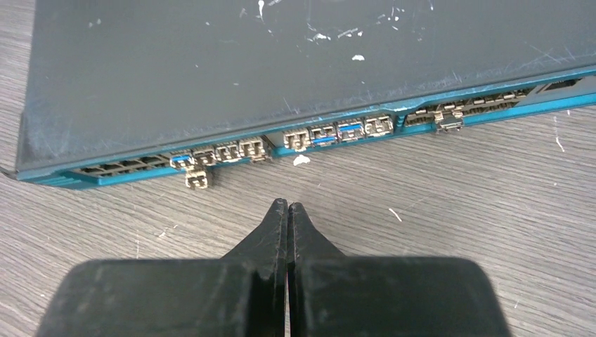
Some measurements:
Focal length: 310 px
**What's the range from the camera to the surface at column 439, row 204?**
Somewhere near 0.169m.

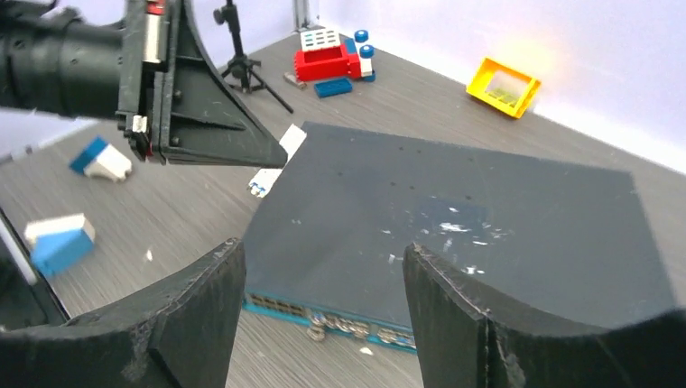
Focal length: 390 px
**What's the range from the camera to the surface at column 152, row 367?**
Somewhere near 0.071m.

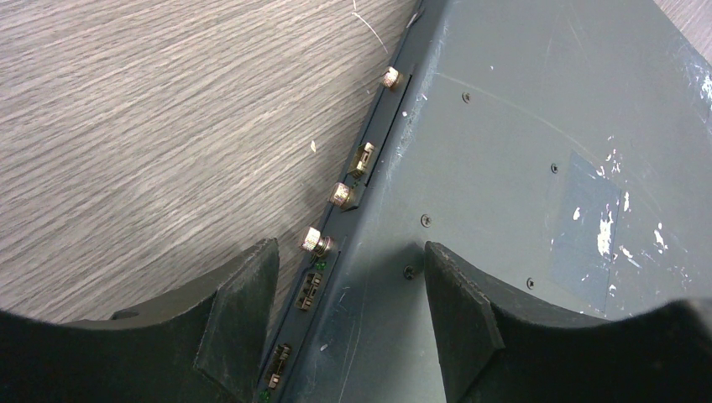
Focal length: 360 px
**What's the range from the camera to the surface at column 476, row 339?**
Somewhere near 0.084m.

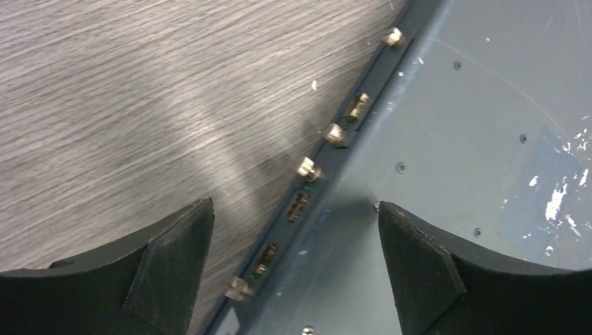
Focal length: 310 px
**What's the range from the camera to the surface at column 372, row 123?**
Somewhere near 0.154m.

